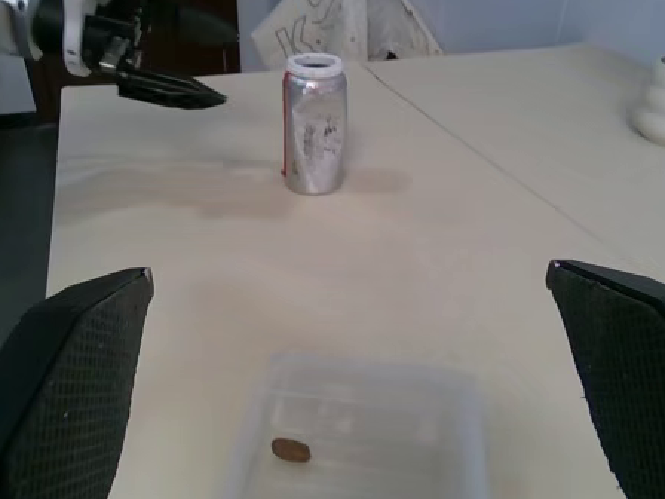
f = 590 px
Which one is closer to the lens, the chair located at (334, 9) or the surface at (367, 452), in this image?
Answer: the surface at (367, 452)
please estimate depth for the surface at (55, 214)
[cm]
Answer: 45.3cm
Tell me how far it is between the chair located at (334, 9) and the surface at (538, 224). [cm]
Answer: 116.5cm
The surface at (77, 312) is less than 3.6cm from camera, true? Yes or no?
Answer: no
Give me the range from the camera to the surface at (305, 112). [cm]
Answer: 45.0cm
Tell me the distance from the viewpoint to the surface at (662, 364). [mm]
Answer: 75mm
